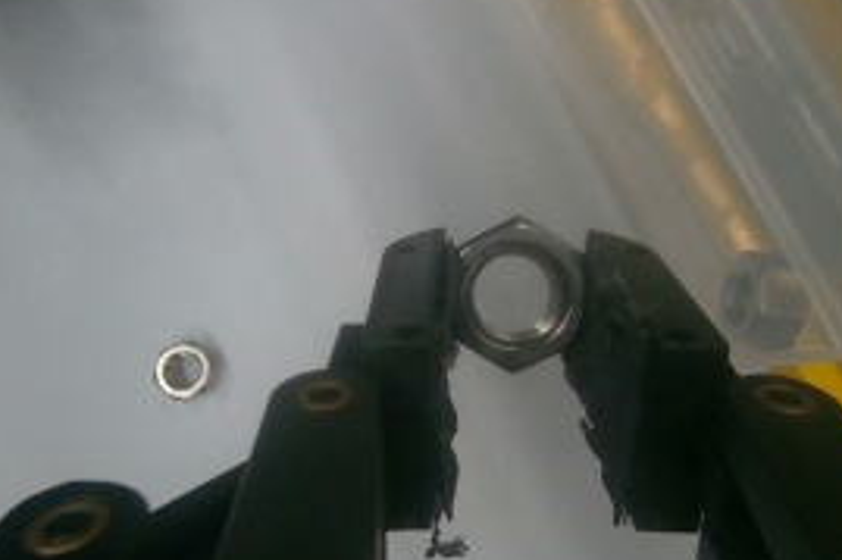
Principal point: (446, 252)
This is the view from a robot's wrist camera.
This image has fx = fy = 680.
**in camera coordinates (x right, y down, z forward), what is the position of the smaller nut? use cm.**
(-10.5, 4.7, 27.4)

